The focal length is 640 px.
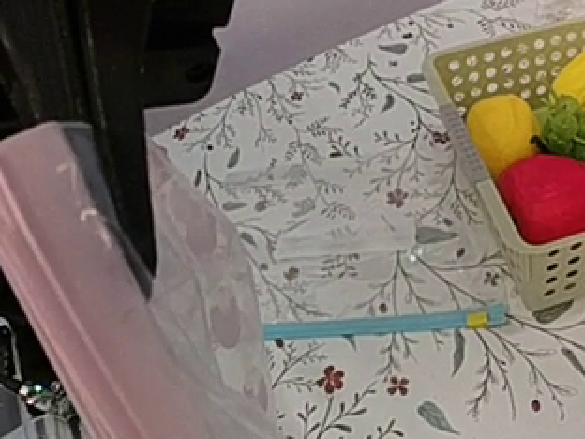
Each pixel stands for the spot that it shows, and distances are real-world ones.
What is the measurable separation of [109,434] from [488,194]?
1.097 feet

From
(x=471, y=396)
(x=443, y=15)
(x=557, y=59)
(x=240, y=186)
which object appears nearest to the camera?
(x=471, y=396)

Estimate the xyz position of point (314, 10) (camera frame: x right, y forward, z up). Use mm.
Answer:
(22, 693, 235)

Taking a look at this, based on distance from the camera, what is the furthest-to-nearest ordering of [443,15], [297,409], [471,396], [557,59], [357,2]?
[357,2] > [443,15] > [557,59] > [297,409] > [471,396]

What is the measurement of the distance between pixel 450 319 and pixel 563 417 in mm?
103

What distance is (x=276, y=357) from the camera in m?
0.443

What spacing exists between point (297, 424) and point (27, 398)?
220 mm

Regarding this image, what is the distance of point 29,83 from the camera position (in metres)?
0.091

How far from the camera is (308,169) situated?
0.558m

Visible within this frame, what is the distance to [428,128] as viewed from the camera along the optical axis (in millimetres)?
552

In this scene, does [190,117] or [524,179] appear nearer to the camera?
[524,179]

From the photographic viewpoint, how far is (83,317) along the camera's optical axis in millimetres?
80

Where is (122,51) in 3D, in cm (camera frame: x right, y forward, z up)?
(-2.8, 10.0, 2.7)

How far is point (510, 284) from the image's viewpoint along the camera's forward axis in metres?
0.427

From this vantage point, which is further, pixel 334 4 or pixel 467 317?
pixel 334 4

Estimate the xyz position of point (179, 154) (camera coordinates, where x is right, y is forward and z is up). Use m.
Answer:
(-0.112, 0.624, 0.064)

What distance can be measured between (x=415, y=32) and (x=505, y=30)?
0.096 metres

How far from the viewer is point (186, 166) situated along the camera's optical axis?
609mm

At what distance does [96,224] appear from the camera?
0.086 metres

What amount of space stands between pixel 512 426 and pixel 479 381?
0.125ft

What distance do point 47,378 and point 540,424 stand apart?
0.367 meters

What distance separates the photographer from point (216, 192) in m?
0.574

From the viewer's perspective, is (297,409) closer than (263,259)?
Yes
